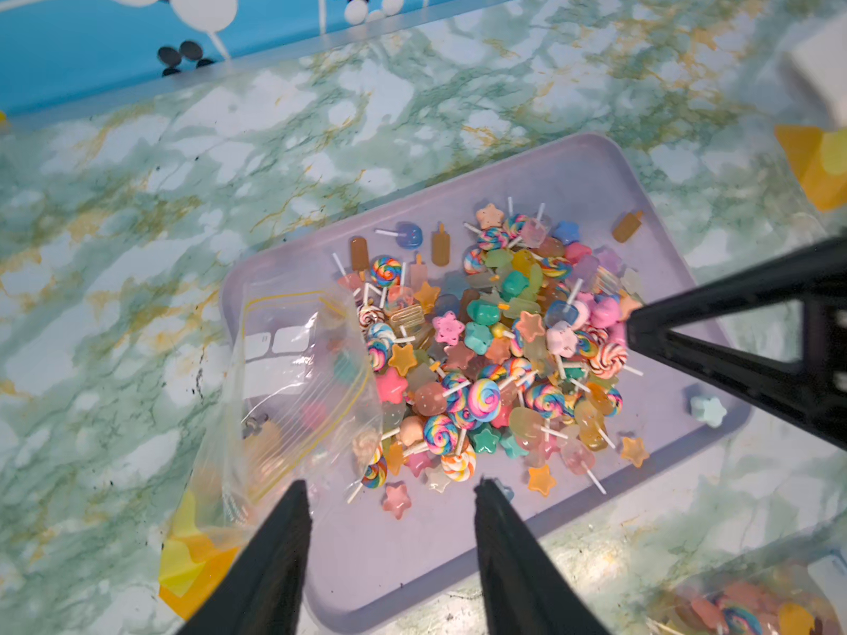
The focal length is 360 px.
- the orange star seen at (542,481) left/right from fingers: Right: 0.12 meters
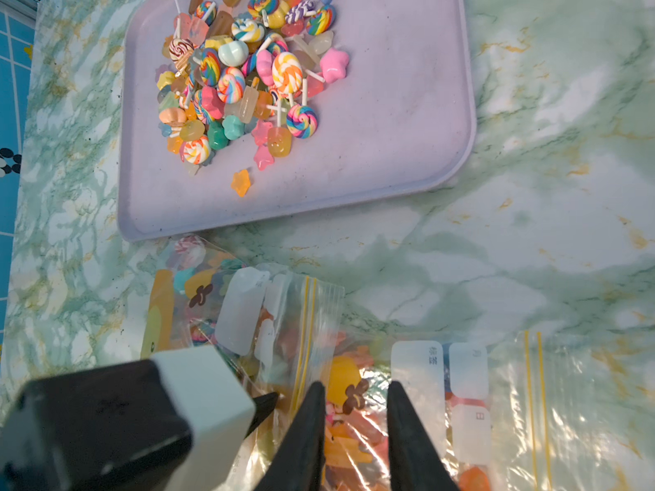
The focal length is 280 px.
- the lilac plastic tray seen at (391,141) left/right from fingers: Right: 0.03 meters
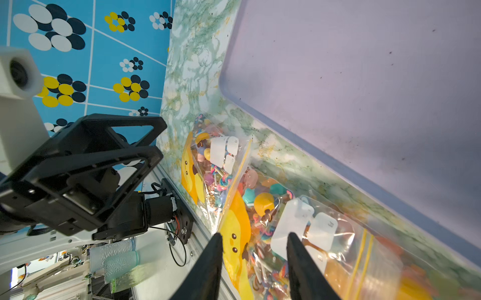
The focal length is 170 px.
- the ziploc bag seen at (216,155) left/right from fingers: Left: 0.05 meters
